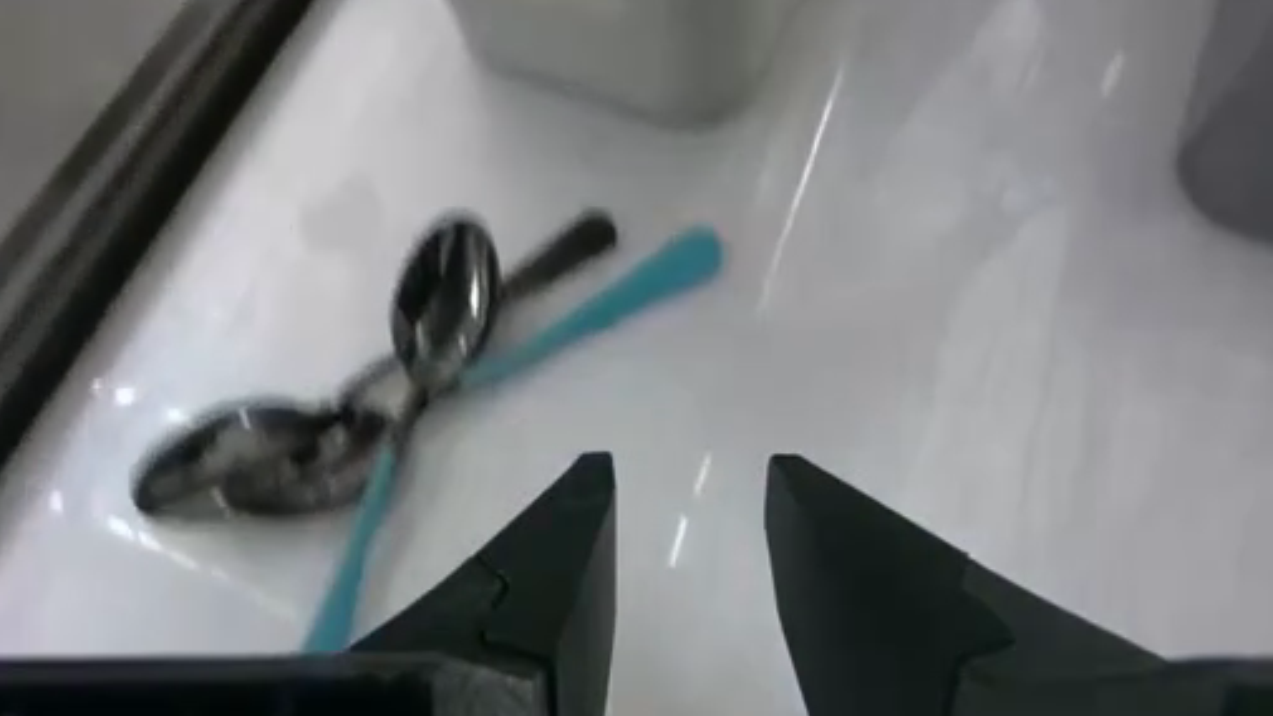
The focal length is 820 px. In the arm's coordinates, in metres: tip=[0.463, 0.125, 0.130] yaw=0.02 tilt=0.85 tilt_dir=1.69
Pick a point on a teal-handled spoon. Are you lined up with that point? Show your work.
Teal-handled spoon: pixel (560, 336)
Spot straight below the gripper: (709, 642)
Error right in the picture ~ -0.043 m
Error up in the picture ~ 0.095 m
Picture right, in the arm's axes = (cos(yaw), sin(yaw)) = (cos(0.02), sin(0.02)) = (1.000, 0.020)
Picture up, in the arm's axes = (-sin(yaw), cos(yaw)) = (-0.020, 1.000)
Move = error right * picture right + error up * picture up = -0.043 * (1.000, 0.020) + 0.095 * (-0.020, 1.000) = (-0.045, 0.094) m
Goal = tip + move = (0.463, 0.125) + (-0.045, 0.094) = (0.418, 0.219) m
Length of the move = sqrt((-0.045)**2 + 0.094**2) = 0.104 m
Lined up (within 0.02 m)? 0.104 >= 0.02, so no
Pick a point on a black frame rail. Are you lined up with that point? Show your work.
Black frame rail: pixel (137, 162)
Spot straight below the gripper: (709, 642)
Error right in the picture ~ -0.206 m
Error up in the picture ~ 0.171 m
Picture right, in the arm's axes = (cos(yaw), sin(yaw)) = (cos(0.02), sin(0.02)) = (1.000, 0.020)
Picture up, in the arm's axes = (-sin(yaw), cos(yaw)) = (-0.020, 1.000)
Move = error right * picture right + error up * picture up = -0.206 * (1.000, 0.020) + 0.171 * (-0.020, 1.000) = (-0.209, 0.167) m
Goal = tip + move = (0.463, 0.125) + (-0.209, 0.167) = (0.254, 0.292) m
Length of the move = sqrt((-0.209)**2 + 0.167**2) = 0.268 m
Lined up (within 0.02 m)? 0.268 >= 0.02, so no
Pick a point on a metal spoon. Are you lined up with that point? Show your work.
Metal spoon: pixel (444, 298)
Spot straight below the gripper: (709, 642)
Error right in the picture ~ -0.077 m
Error up in the picture ~ 0.100 m
Picture right, in the arm's axes = (cos(yaw), sin(yaw)) = (cos(0.02), sin(0.02)) = (1.000, 0.020)
Picture up, in the arm's axes = (-sin(yaw), cos(yaw)) = (-0.020, 1.000)
Move = error right * picture right + error up * picture up = -0.077 * (1.000, 0.020) + 0.100 * (-0.020, 1.000) = (-0.079, 0.098) m
Goal = tip + move = (0.463, 0.125) + (-0.079, 0.098) = (0.384, 0.223) m
Length of the move = sqrt((-0.079)**2 + 0.098**2) = 0.126 m
Lined up (within 0.02 m)? 0.126 >= 0.02, so no
